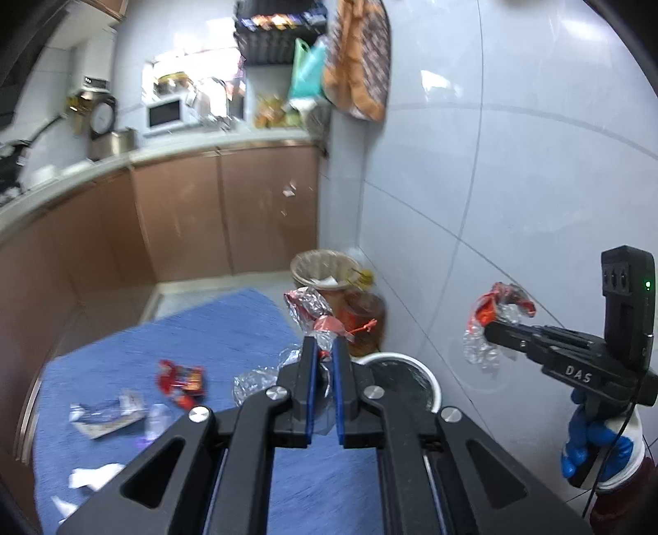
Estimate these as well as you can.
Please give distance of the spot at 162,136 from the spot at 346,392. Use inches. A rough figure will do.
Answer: The distance is about 70 inches.
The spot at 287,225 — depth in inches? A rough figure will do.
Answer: That's 47 inches.
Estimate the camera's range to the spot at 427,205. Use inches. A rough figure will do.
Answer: That's 24 inches.
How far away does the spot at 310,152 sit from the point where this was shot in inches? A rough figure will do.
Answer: About 41 inches.
